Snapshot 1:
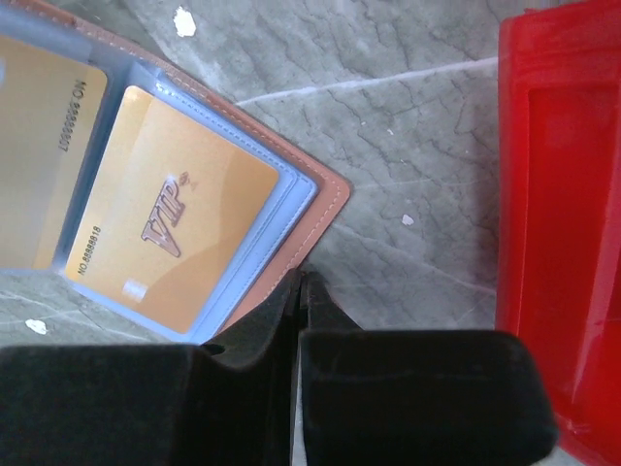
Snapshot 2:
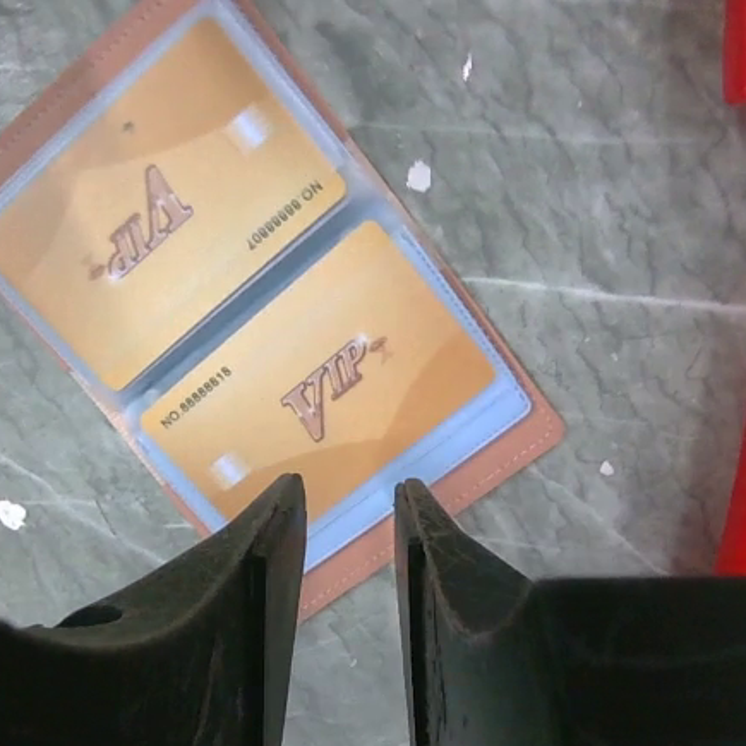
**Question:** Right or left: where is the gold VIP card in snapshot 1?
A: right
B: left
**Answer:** B

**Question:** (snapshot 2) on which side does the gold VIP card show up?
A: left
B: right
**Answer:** A

